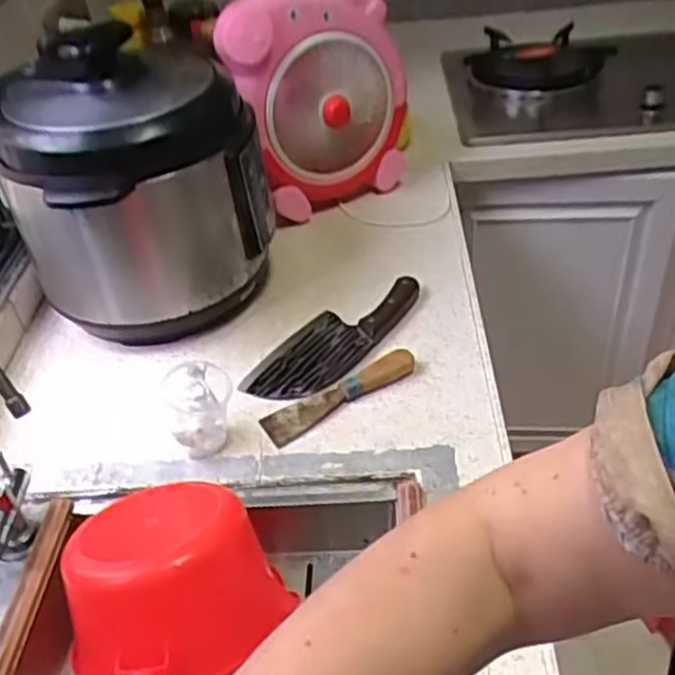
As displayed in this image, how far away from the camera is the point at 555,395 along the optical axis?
5.102ft

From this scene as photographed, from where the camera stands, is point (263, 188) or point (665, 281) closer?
point (263, 188)

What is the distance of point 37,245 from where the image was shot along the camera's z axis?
83.9 centimetres

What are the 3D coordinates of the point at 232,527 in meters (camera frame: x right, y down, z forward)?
(-0.086, 0.156, 0.612)

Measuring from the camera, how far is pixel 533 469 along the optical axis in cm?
30.1

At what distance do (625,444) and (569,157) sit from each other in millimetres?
1177

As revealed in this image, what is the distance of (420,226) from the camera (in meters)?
1.100

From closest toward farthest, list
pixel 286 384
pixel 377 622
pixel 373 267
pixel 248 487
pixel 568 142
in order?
pixel 377 622, pixel 248 487, pixel 286 384, pixel 373 267, pixel 568 142

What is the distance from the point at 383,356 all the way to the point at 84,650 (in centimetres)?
40.8

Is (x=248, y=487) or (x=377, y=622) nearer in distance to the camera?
(x=377, y=622)

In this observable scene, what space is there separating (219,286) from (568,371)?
2.856 ft

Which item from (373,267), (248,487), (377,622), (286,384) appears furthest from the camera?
(373,267)

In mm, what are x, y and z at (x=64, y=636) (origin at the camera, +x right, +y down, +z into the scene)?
(-229, 251, 627)

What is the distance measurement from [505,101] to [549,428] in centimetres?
70.5

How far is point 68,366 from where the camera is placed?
87.7cm

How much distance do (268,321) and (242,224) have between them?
119 millimetres

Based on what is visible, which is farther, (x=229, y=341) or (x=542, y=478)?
(x=229, y=341)

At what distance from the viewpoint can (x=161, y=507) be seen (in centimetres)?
62.8

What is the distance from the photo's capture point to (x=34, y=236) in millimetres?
831

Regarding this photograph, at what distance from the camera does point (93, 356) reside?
0.887 m

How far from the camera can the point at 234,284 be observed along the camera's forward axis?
0.887 metres

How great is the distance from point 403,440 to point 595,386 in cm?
93.9

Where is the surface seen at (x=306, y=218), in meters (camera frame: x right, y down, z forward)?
(-0.048, -0.181, 1.148)
